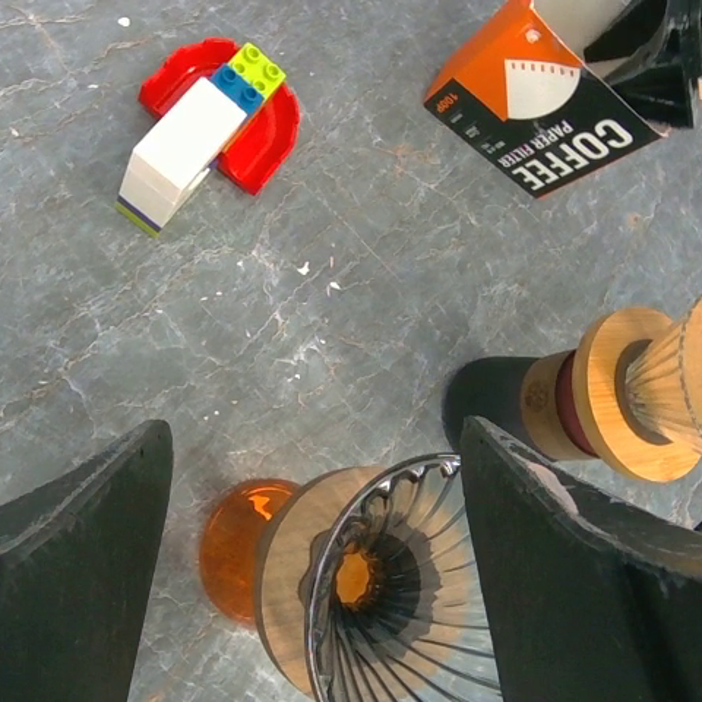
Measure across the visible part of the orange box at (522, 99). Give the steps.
Actual size ≈ 13.7 cm
Opposite edges: (468, 42), (591, 171)
Size in the image = sqrt((591 - 468)^2 + (171 - 42)^2) = 178 px
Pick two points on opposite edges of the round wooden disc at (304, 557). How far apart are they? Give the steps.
Actual size ≈ 7.6 cm
Opposite edges: (273, 659), (332, 472)
Size in the image = sqrt((332 - 273)^2 + (659 - 472)^2) = 196 px
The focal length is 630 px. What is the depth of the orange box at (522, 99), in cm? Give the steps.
Distance from the camera = focal length * actual size / size in the image = 630 * 13.7 / 178 = 48.5 cm
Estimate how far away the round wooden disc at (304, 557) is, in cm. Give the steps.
Distance from the camera = focal length * actual size / size in the image = 630 * 7.6 / 196 = 24.4 cm
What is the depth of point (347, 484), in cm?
27.1
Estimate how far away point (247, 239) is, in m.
0.428
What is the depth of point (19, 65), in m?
0.385
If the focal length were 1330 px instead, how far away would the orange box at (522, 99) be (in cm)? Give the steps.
Distance from the camera = focal length * actual size / size in the image = 1330 * 13.7 / 178 = 102.4 cm
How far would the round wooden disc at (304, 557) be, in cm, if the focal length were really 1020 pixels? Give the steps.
Distance from the camera = focal length * actual size / size in the image = 1020 * 7.6 / 196 = 39.6 cm
